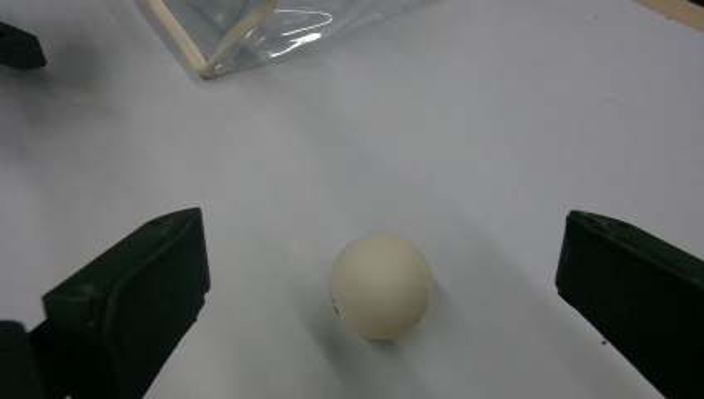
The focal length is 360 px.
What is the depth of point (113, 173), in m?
0.19
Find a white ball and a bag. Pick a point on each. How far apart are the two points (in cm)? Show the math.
White ball: at (382, 278), depth ≈ 12.7 cm
Bag: at (233, 35), depth ≈ 22.2 cm
Offset in the image plane ≈ 15.4 cm
Depth offset = 22.2 - 12.7 = 9.5 cm
Total distance = sqrt(offset in the image plane^2 + depth offset^2) = sqrt(15.4^2 + 9.5^2) = 18.1 cm
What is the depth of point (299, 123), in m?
0.22
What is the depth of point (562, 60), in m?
0.26
